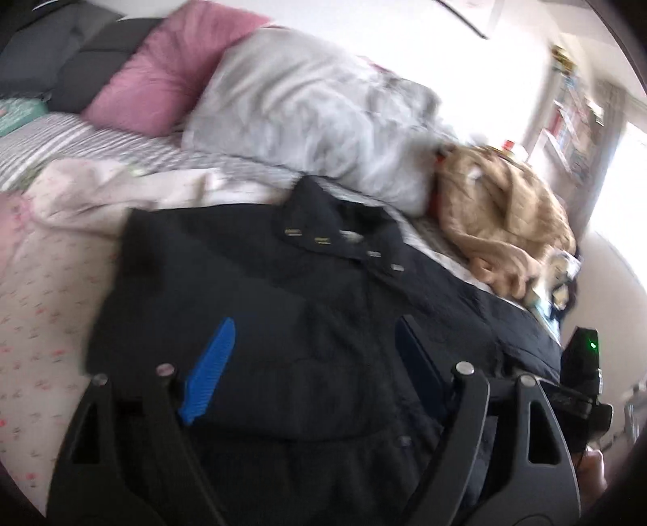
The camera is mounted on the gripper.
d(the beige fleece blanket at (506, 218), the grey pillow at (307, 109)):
737mm
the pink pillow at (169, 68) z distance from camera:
520mm
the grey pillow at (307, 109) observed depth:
556mm
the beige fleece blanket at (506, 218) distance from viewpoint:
675mm
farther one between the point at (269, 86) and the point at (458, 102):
the point at (458, 102)
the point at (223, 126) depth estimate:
513mm
